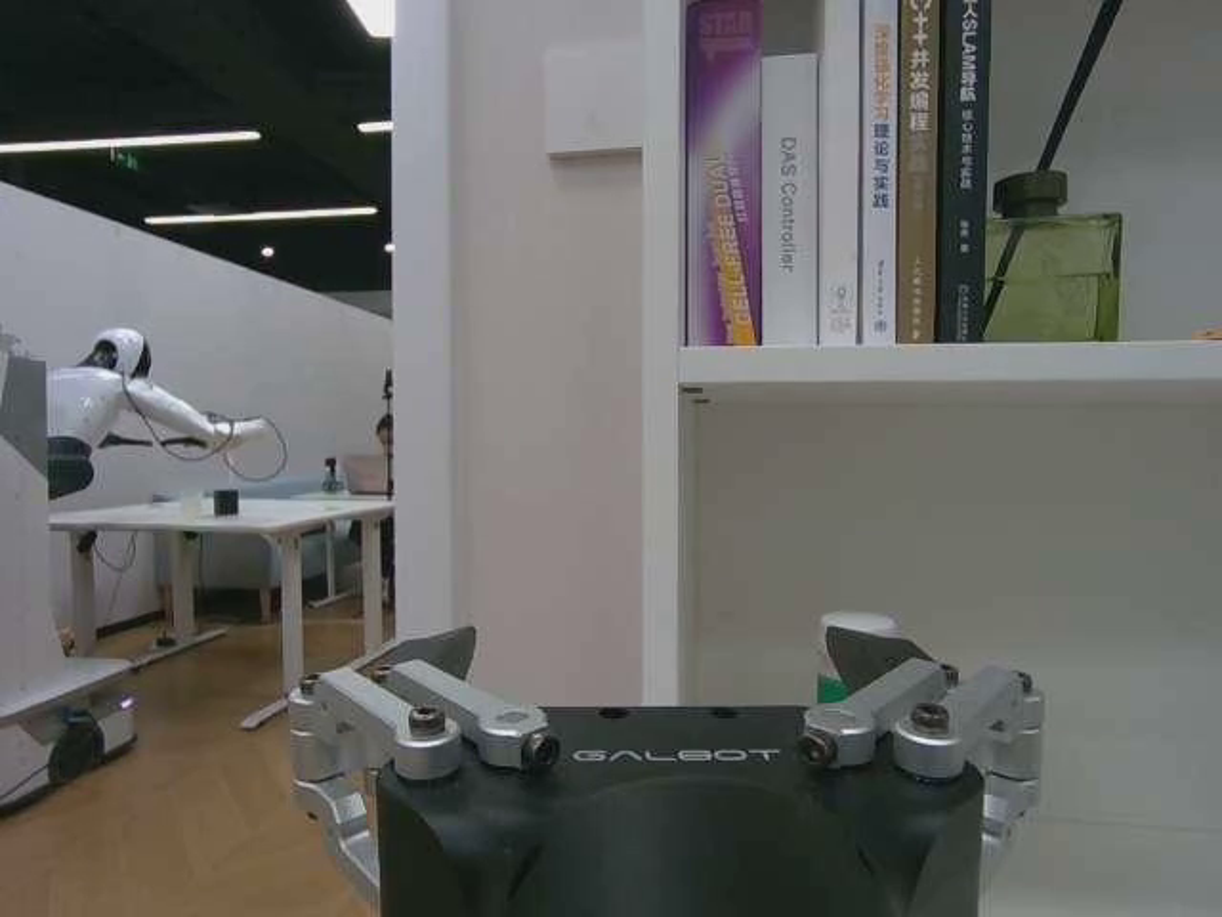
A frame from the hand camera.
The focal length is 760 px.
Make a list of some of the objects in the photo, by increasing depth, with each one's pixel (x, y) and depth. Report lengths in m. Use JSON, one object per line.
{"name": "black book", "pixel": [970, 195], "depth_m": 0.397}
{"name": "brown book", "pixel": [925, 81], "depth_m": 0.398}
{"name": "white book", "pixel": [879, 41], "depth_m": 0.401}
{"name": "white book", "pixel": [841, 33], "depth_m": 0.404}
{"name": "white book", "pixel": [789, 83], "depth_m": 0.415}
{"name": "purple book", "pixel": [724, 37], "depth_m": 0.420}
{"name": "green glass bottle", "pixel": [1051, 276], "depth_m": 0.446}
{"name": "white wall switch", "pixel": [592, 92], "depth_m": 0.618}
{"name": "small black box", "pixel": [226, 501], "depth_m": 2.924}
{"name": "laptop", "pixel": [363, 474], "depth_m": 4.343}

